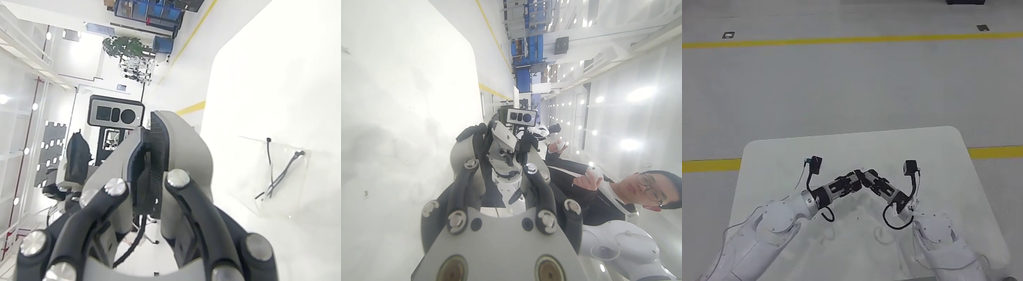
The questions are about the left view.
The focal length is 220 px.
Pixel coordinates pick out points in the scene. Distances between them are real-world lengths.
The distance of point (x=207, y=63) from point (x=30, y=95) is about 9.2 metres.
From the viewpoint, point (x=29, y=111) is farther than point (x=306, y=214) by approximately 8.8 metres.
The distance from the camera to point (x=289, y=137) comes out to 0.3 metres.
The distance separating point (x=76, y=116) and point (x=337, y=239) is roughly 9.9 metres.
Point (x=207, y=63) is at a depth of 2.9 metres.
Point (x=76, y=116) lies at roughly 9.1 metres from the camera.
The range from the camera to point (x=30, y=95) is 9.1 metres.
